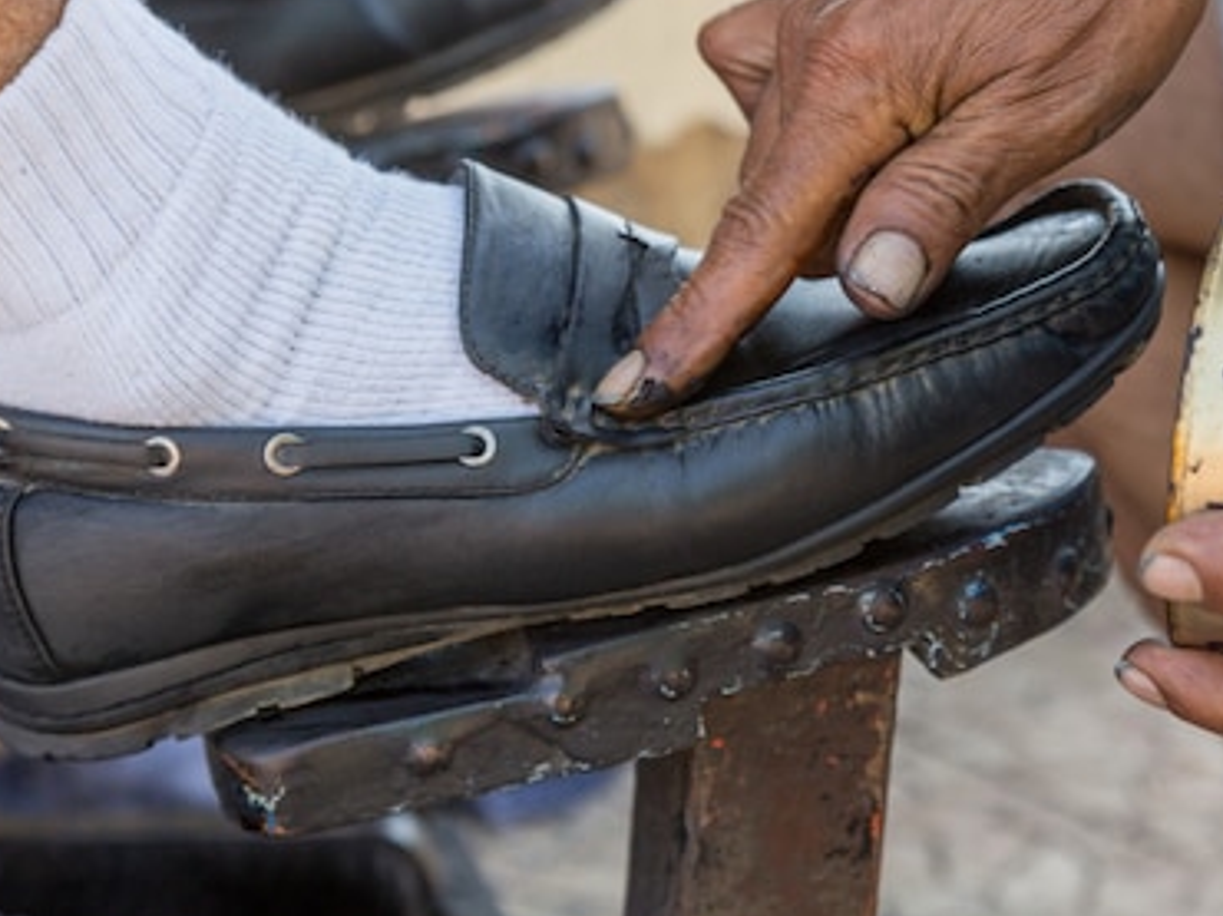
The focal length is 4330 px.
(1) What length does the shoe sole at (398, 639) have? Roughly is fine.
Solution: In the real world, the longest dimension of the shoe sole at (398, 639) is about 11 in.
